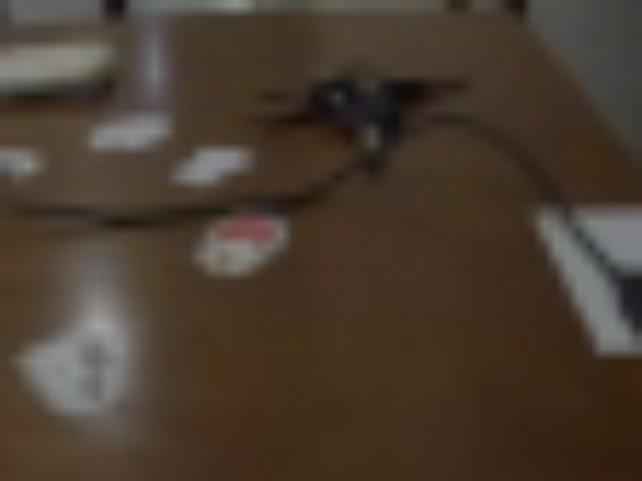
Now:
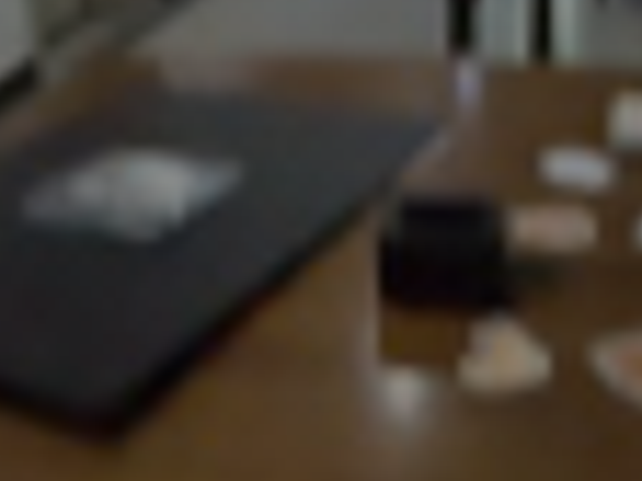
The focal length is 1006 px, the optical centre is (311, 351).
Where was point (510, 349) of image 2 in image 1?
out of view
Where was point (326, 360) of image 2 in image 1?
out of view
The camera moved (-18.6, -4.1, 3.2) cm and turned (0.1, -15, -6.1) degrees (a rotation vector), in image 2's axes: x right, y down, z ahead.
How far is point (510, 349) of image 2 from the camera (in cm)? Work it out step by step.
In image 1: out of view, so can't triangulate
Depth by eye ≈ 37.8 cm
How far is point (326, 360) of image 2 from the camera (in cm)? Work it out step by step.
In image 1: out of view, so can't triangulate
Depth by eye ≈ 38.0 cm
